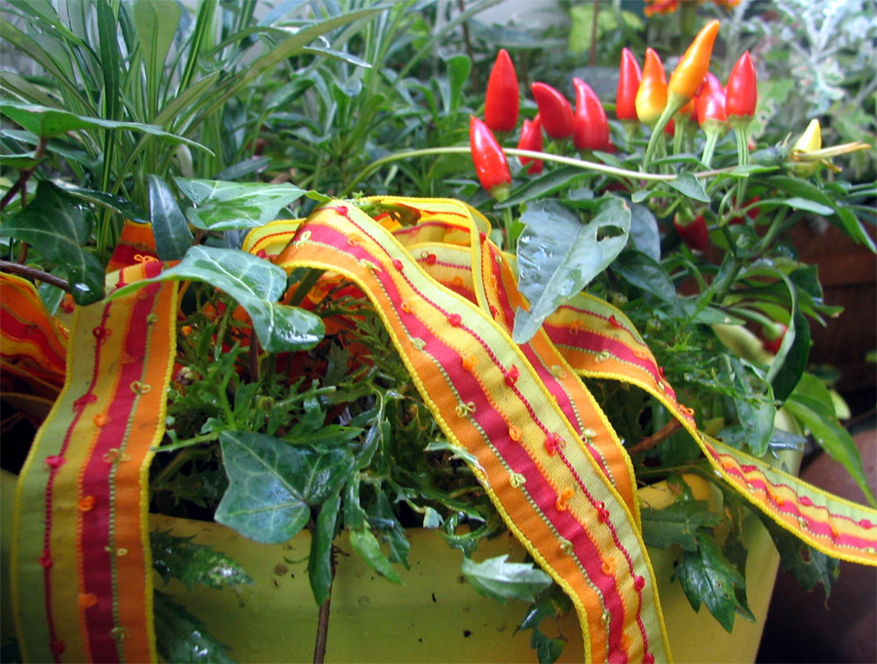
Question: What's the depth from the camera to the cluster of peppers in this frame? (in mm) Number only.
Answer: 333

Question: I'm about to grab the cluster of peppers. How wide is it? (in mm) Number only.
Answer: 112

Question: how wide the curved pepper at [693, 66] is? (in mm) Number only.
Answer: 9

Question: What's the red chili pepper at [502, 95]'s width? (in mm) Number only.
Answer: 11

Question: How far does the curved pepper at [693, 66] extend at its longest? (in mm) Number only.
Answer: 30

